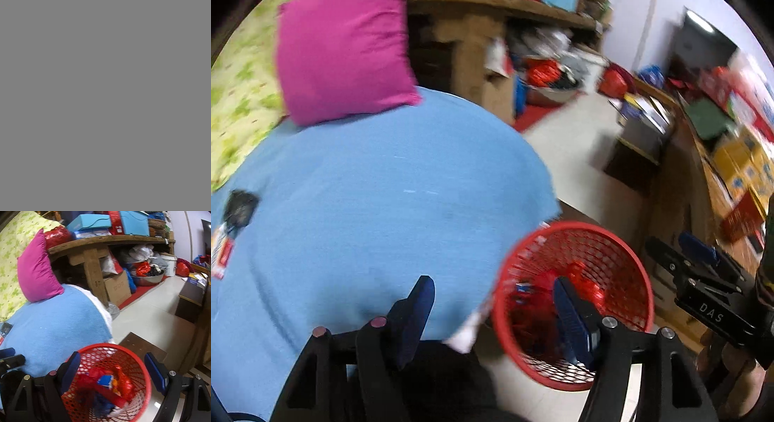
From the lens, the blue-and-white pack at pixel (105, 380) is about 25 cm away.
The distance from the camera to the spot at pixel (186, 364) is 23 cm.
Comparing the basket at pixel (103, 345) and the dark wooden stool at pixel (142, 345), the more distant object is the dark wooden stool.
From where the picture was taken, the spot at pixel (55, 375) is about 7 cm away.
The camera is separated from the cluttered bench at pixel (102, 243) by 53 cm.
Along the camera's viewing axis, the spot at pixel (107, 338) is 32 cm out.
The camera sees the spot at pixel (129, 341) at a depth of 40 cm.
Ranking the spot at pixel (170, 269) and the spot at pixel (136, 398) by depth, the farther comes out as the spot at pixel (170, 269).
